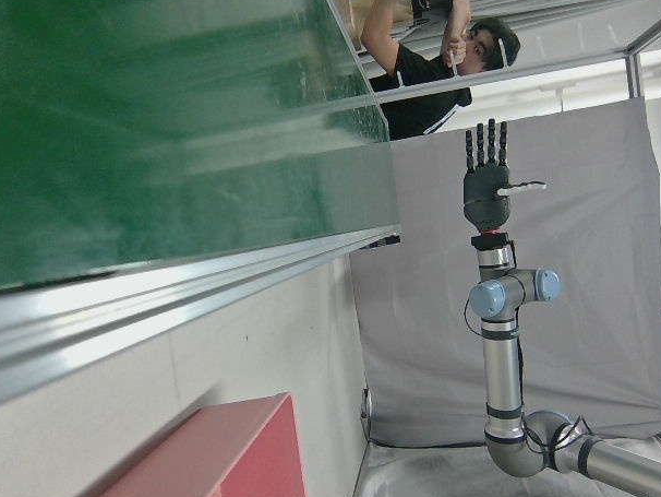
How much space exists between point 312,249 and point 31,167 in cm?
24.2

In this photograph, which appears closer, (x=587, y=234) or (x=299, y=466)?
(x=299, y=466)

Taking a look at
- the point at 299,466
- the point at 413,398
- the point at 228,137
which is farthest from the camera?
the point at 413,398

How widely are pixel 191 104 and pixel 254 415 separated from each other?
42.4cm

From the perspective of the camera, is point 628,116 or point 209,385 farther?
point 628,116

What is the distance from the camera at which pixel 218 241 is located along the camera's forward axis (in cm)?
19.0

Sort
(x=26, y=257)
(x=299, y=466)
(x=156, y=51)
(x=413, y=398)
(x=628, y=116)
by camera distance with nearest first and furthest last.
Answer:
(x=26, y=257)
(x=156, y=51)
(x=299, y=466)
(x=628, y=116)
(x=413, y=398)

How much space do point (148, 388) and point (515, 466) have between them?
100.5 centimetres

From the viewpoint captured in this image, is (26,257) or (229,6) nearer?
(26,257)

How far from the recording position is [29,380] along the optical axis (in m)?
0.101

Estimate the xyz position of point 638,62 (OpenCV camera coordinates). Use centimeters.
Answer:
(90.5, -54.5, 147.4)

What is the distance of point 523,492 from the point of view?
1.384 metres

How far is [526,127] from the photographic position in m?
1.547

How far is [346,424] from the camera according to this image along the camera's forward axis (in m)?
1.344

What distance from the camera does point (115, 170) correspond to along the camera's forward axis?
0.130 m

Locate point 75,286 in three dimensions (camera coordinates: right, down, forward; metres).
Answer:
(-0.057, 0.009, 0.113)

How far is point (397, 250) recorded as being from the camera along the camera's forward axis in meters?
1.662

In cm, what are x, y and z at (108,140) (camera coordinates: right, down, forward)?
(-5.7, -2.8, 12.9)

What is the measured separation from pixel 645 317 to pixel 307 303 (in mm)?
1091

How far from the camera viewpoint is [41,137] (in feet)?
0.349

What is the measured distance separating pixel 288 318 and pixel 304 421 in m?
0.207

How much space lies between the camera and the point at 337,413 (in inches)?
49.58

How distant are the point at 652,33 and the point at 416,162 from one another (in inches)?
27.88
